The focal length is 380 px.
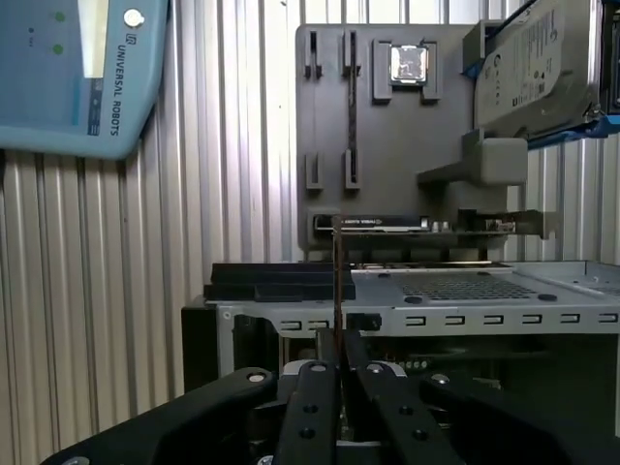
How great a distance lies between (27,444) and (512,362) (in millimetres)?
491

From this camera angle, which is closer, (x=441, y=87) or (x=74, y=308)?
(x=441, y=87)

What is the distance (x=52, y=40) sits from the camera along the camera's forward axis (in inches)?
13.08

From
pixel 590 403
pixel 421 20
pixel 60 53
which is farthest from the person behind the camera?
pixel 421 20

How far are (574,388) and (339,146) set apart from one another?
0.884 feet

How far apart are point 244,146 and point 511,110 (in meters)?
0.235

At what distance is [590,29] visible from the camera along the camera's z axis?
22.6cm

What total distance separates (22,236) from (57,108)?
134mm

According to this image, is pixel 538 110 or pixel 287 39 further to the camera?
pixel 287 39

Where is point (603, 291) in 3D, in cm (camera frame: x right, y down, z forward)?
(23.9, 4.4, 30.9)

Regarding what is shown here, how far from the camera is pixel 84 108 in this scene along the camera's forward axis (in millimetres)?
337

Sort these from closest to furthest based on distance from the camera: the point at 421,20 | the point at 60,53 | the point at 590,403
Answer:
1. the point at 590,403
2. the point at 60,53
3. the point at 421,20

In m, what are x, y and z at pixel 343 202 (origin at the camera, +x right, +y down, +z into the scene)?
(0.031, -0.033, 0.368)

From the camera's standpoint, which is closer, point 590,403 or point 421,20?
point 590,403

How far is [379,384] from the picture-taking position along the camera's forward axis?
0.333 ft

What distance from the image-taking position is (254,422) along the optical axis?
0.103m

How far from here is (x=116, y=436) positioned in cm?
8.0

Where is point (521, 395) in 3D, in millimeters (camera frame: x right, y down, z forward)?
(187, 141, 336)

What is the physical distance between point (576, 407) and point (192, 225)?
1.140 feet

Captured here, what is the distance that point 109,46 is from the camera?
0.330 metres

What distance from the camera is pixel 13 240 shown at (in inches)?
14.75

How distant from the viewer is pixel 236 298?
8.88 inches

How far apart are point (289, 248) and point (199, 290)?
99 millimetres
